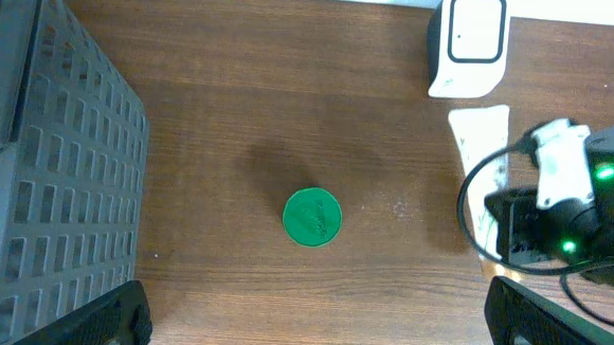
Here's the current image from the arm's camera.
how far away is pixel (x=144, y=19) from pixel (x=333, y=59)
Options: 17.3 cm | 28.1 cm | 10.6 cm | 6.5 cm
28.1 cm
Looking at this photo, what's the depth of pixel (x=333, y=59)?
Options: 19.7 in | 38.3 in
19.7 in
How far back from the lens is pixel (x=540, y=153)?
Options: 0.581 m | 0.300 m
0.300 m
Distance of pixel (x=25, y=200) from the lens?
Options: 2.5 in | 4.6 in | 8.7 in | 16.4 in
8.7 in
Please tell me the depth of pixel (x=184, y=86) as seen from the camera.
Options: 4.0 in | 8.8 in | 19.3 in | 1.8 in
19.3 in
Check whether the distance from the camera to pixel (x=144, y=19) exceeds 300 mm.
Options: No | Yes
Yes
